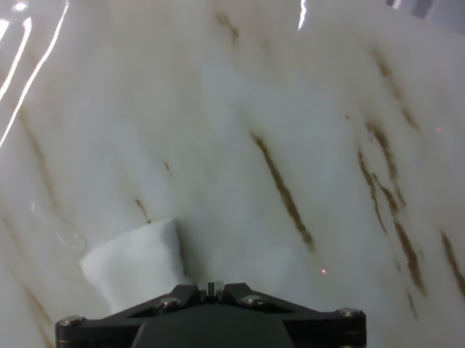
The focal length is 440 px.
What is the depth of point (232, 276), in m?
0.31
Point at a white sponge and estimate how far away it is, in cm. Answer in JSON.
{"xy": [133, 267], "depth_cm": 29.4}
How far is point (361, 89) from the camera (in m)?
0.30
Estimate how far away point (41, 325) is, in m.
0.32
